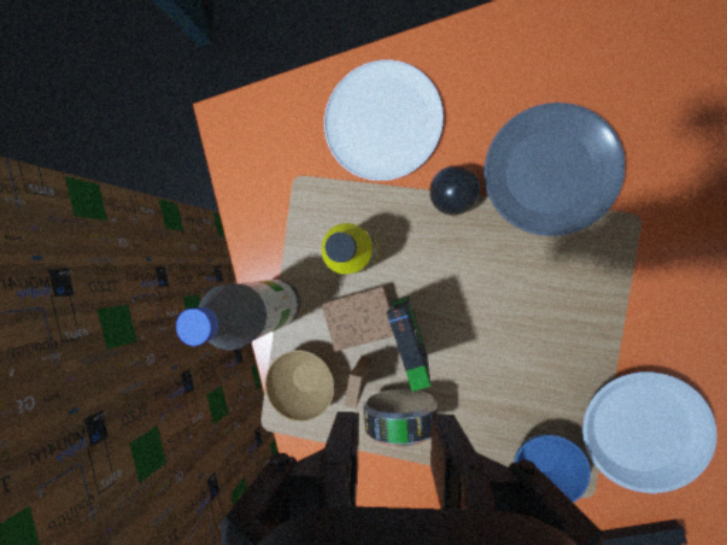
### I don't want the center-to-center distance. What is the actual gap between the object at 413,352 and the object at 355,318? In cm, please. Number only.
0.6

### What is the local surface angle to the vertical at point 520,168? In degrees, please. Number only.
90

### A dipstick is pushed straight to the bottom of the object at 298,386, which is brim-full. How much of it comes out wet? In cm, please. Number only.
3.2

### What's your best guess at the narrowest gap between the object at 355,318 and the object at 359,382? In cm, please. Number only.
1.7

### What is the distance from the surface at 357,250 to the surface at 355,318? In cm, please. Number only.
10.8

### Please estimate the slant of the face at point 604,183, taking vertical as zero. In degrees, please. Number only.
65

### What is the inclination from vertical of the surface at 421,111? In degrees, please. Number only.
89

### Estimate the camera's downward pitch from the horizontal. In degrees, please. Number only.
82

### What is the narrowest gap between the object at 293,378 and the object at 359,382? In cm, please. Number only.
2.2

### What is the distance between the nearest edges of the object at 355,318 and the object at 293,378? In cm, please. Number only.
1.8

